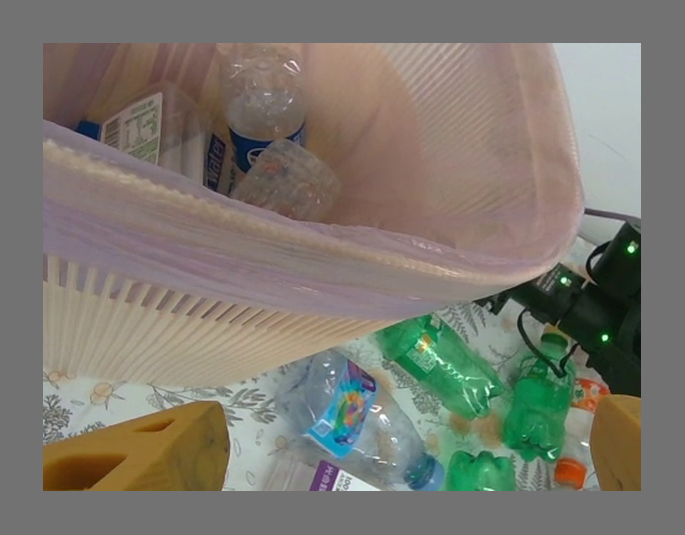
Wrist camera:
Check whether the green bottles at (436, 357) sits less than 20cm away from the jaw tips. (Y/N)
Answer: N
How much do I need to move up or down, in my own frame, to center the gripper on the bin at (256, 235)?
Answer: 2.4cm up
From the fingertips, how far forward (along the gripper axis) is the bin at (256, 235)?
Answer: 3.3cm
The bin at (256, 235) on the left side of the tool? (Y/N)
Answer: Y
